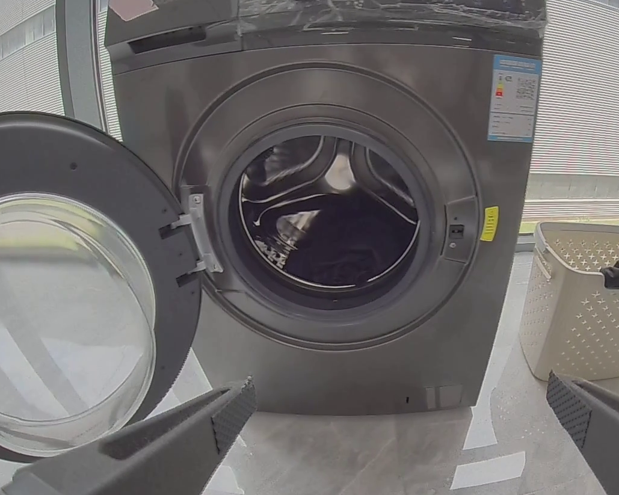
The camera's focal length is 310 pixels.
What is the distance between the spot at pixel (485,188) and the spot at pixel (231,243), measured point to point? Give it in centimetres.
38 centimetres
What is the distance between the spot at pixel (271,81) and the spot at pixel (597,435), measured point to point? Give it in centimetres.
42 centimetres
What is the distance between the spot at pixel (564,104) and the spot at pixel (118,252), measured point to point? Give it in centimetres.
139 centimetres
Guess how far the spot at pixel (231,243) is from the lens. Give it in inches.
19 inches
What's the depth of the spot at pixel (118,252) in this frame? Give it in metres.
0.37 metres
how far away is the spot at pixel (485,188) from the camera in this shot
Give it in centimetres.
37 centimetres
